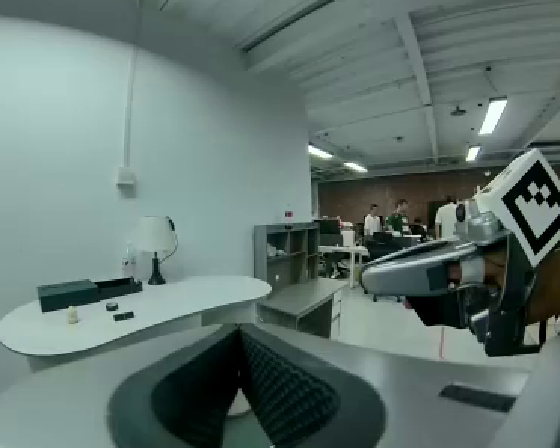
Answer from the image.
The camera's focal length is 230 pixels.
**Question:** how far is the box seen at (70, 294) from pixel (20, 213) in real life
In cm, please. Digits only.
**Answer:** 45.5

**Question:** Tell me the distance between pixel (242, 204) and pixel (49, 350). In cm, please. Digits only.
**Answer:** 143.5

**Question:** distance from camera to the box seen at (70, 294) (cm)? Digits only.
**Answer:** 63.2

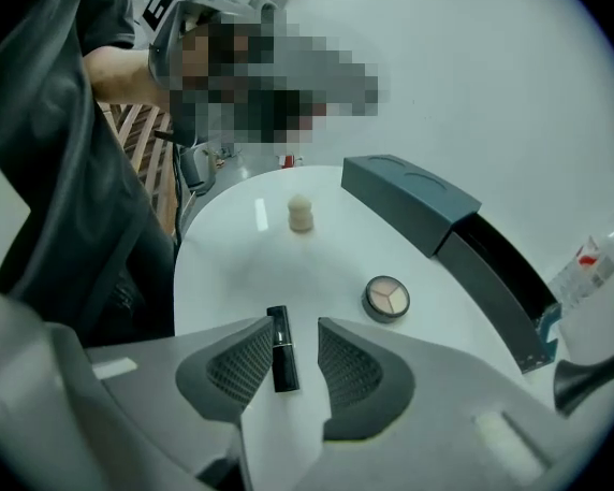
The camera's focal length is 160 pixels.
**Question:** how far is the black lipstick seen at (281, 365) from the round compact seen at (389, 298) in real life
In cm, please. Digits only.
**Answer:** 12.3

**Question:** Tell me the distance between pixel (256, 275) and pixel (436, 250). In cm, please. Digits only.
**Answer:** 25.8

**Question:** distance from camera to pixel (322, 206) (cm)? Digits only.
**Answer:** 30.5

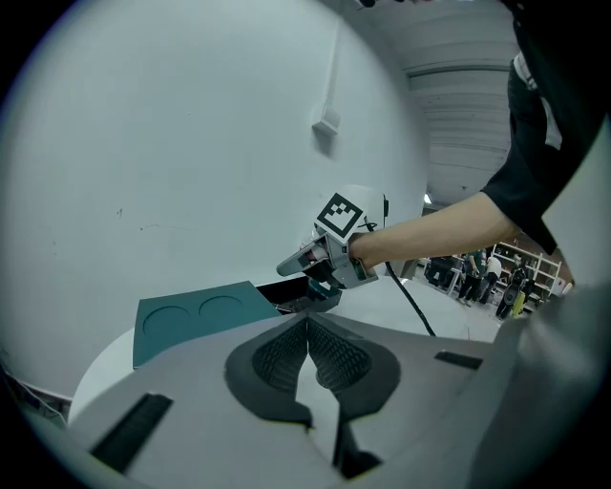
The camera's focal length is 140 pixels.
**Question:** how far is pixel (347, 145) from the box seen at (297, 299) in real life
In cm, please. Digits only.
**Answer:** 60.2

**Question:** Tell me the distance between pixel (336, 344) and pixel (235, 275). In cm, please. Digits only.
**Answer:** 38.6

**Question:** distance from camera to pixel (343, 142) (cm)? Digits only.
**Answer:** 47.7

